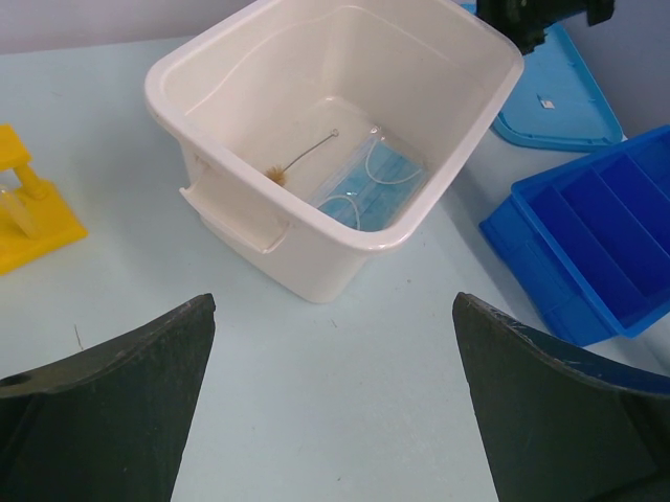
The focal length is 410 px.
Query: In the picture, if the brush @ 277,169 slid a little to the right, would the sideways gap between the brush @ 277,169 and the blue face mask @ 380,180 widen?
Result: No
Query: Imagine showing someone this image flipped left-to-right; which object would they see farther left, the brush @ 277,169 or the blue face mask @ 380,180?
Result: The blue face mask
